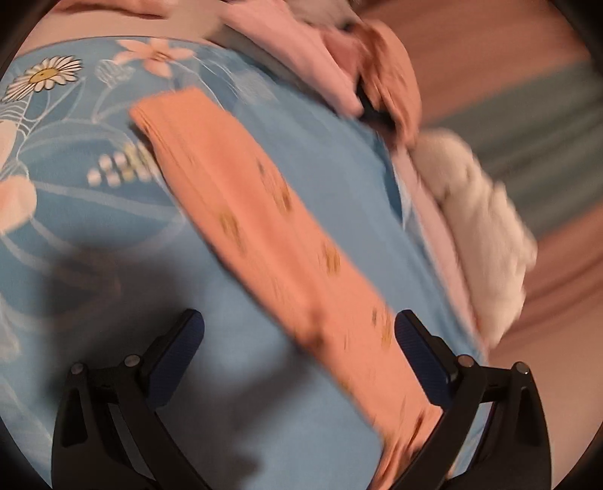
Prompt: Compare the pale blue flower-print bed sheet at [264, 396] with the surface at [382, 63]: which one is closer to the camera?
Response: The pale blue flower-print bed sheet at [264, 396].

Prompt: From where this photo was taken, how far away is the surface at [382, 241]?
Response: Approximately 0.296 m.

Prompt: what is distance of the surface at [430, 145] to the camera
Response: Approximately 0.380 m.

